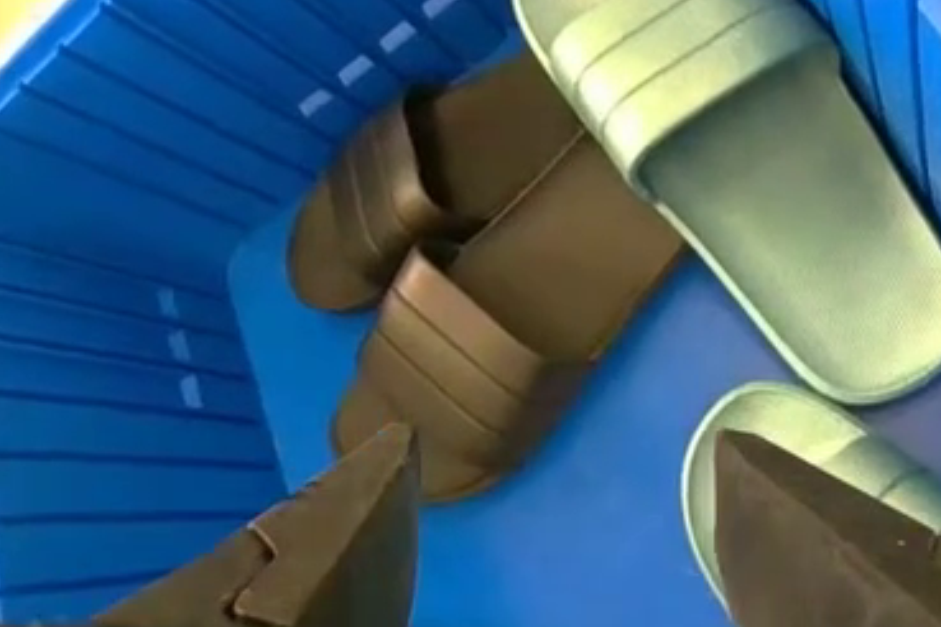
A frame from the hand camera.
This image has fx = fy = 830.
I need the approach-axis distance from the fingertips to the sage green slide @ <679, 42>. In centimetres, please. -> 26.5 centimetres
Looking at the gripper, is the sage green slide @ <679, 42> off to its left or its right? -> Right
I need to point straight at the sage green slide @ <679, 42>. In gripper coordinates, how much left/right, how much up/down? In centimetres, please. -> Right: 6.1 centimetres, up: 5.0 centimetres
